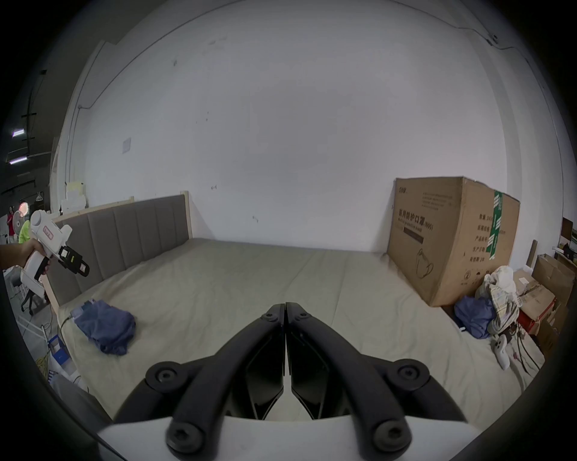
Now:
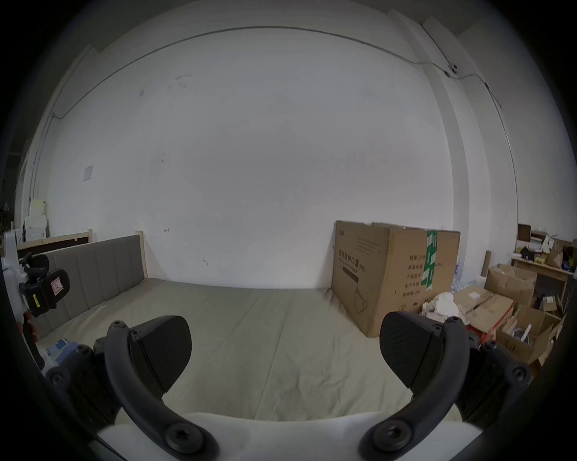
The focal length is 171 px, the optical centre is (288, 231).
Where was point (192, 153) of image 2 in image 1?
[239, 109]
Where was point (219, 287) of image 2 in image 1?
[268, 245]
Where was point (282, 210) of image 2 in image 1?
[338, 164]
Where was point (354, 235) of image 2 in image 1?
[418, 191]
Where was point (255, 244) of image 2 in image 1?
[310, 200]
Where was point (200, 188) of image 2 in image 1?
[249, 142]
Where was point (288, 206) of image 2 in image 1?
[345, 160]
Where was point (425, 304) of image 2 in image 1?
[486, 276]
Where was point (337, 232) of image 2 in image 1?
[396, 191]
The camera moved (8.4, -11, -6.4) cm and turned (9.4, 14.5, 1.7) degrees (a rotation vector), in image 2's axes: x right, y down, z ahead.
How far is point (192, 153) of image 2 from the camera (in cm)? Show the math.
In image 1: (239, 109)
Lens distortion: too large to triangulate
Estimated depth ~ 105.3 cm
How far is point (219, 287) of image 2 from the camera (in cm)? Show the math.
In image 1: (268, 245)
Lens distortion: too large to triangulate
Estimated depth ~ 111.5 cm
